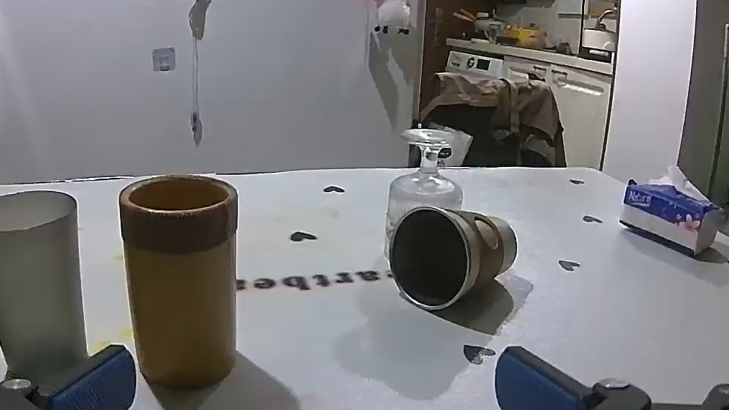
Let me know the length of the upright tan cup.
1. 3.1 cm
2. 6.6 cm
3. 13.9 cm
3.
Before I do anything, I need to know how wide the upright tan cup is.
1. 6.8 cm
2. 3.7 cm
1.
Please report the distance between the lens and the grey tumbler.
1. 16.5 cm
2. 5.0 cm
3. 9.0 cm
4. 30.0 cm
4.
